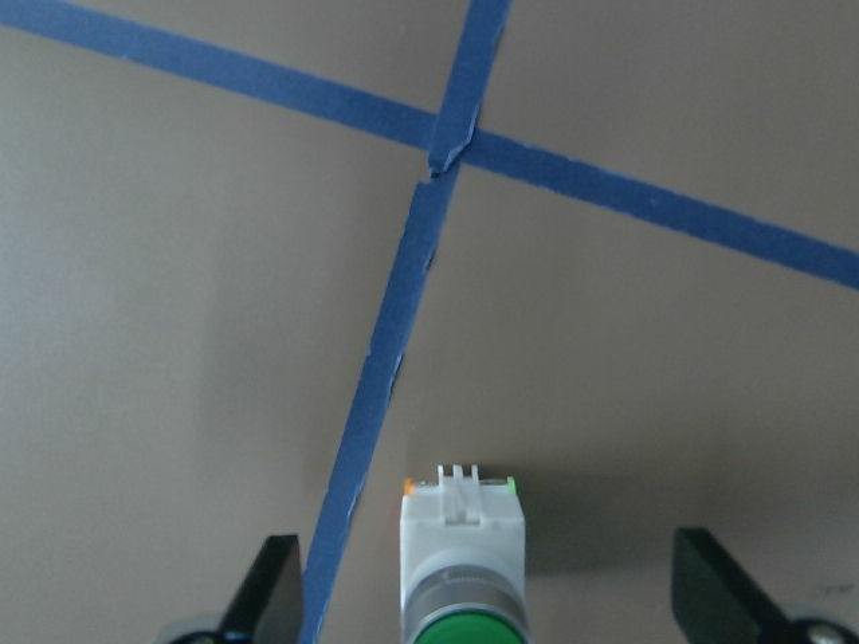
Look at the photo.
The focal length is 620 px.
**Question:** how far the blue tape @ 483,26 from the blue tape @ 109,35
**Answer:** 4.0 inches

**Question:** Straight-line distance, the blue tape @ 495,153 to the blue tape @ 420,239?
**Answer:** 1.2 inches

